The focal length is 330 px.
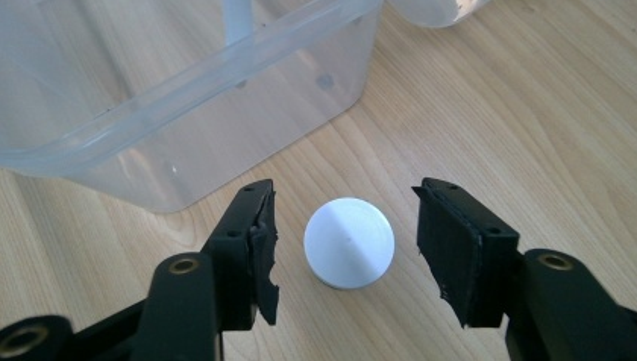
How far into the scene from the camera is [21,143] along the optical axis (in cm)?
22.1

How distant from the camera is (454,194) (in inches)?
3.51

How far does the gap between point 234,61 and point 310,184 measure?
0.103m

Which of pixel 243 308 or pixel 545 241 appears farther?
pixel 545 241

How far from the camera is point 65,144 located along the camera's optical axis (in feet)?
0.360

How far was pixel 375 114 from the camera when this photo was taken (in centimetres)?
22.6

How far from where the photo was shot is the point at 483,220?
7.5 cm

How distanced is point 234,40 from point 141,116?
0.045 meters

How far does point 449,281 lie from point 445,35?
0.727ft

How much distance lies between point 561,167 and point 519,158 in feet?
0.089

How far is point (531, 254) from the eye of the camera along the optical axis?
6.9 cm

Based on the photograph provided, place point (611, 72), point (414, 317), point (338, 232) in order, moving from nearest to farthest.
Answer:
1. point (338, 232)
2. point (414, 317)
3. point (611, 72)

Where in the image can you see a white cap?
(348, 243)

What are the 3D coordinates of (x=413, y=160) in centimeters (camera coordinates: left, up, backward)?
(-6.2, 1.3, -21.4)

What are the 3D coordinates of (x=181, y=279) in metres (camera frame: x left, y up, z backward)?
(0.026, -0.019, -0.063)

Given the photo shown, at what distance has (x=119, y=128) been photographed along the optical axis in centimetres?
11.3

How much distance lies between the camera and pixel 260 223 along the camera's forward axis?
0.082 m

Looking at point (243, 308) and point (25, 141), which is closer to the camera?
point (243, 308)
